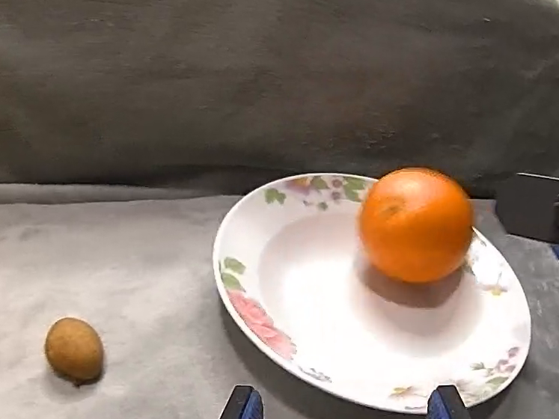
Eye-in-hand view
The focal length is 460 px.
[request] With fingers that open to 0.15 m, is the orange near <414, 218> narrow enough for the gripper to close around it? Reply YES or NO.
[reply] YES
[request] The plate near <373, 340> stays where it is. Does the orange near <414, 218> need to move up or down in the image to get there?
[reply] down
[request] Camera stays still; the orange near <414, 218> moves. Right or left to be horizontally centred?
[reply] left
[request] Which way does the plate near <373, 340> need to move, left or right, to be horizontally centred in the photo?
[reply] left
